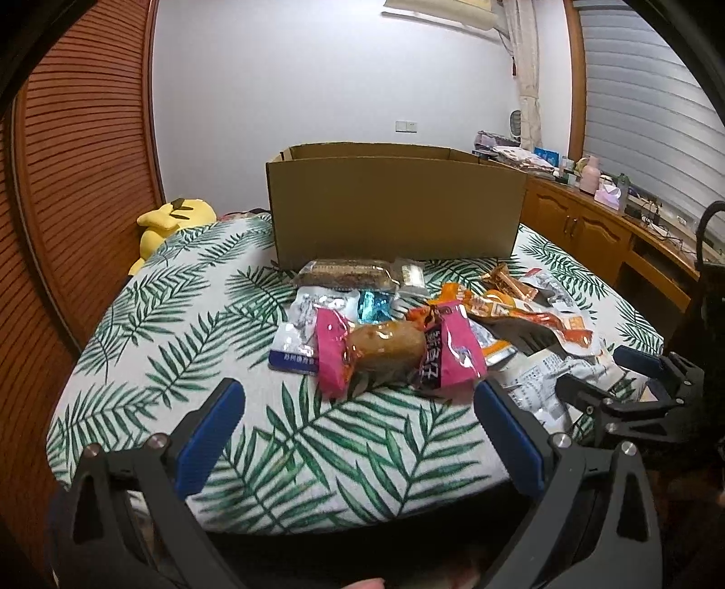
Prompt: what depth is the yellow plush toy near <169, 218> at
I need it in inches. Just the number.
Response: 30.5

Prompt: the depth at the open cardboard box near <394, 204> in inches? Just the number.
Response: 10.9

Prompt: Which has more distance from the camera: the point at <342, 83> or the pink-wrapped brown bun near <384, 349>?
Response: point at <342, 83>

Prompt: Tell me the distance from the camera to the leaf-print table near <181, 352>. I need it in inches. Just the number.
Response: 7.8

Prompt: Which is nearer to us in this shot, the point at <399, 329> or the point at <162, 283>?
Response: point at <399, 329>

Prompt: Find the distance between the point at <334, 464> and the camera. I need it in inches. Just the number.
Response: 5.3

Prompt: Depth check: is the point at <325, 483> in front of the point at <249, 282> from the camera's point of view? Reply YES or NO.
Response: YES

Prompt: Compute the norm of the vector from the yellow plush toy near <169, 218> to the open cardboard box near <394, 204>. I need it in inches. Just the number.
Response: 34.6

